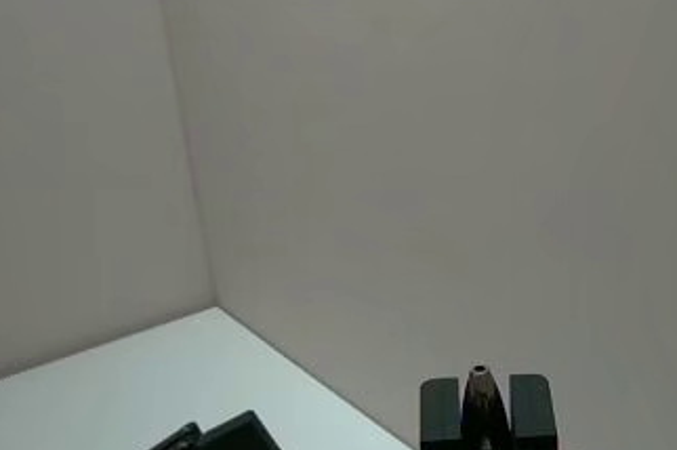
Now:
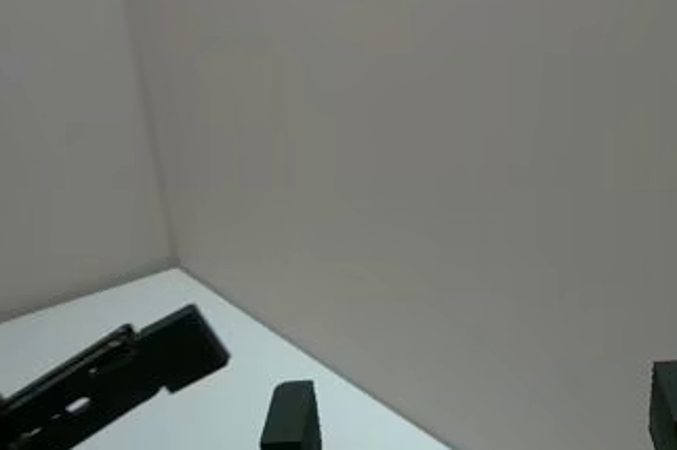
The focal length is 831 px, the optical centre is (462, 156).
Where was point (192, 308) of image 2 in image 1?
[250, 413]
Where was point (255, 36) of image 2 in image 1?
[294, 97]
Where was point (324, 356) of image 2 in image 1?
[359, 399]
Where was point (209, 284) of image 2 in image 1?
[247, 325]
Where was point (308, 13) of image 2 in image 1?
[344, 81]
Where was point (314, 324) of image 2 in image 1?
[349, 368]
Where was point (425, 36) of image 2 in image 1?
[455, 113]
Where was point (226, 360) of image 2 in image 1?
out of view
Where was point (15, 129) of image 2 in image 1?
[66, 175]
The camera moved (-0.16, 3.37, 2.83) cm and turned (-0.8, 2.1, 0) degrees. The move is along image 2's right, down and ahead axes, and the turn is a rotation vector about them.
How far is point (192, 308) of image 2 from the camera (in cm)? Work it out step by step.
Same point in image 1: (250, 413)
Lens distortion: small
Corrected for the turn = (250, 413) rotated by (0.8, -2.1, 0) degrees = (218, 403)
Shift in y = 403 - 308 = 95 px
Pixels from centre = 403 - 156 = 247 px
Depth = (focal length · move down - pixels from centre · move ahead) / shift = (831 · 3.37 - 247 · 2.83) / 95 = (2800.47 - 699.01) / 95 = 2101.46 / 95 = 22.1 cm
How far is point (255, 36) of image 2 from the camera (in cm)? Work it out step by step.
Same point in image 1: (294, 97)
Lens distortion: small
Corrected for the turn = (294, 97) rotated by (0.8, -2.1, 0) degrees = (262, 85)
Shift in y = 85 - 36 = 49 px
Pixels from centre = 85 - 156 = -71 px
Depth = (focal length · move down - pixels from centre · move ahead) / shift = (831 · 3.37 - (-71) · 2.83) / 49 = (2800.47 - (-200.93)) / 49 = 3001.4 / 49 = 61.3 cm
